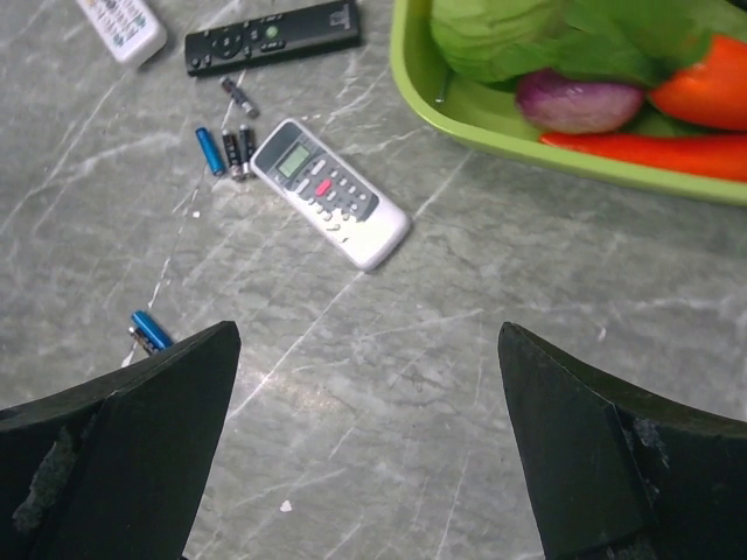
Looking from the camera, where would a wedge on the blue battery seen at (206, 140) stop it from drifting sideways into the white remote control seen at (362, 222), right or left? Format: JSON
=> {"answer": "right"}
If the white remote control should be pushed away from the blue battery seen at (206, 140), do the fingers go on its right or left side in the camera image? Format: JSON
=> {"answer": "left"}
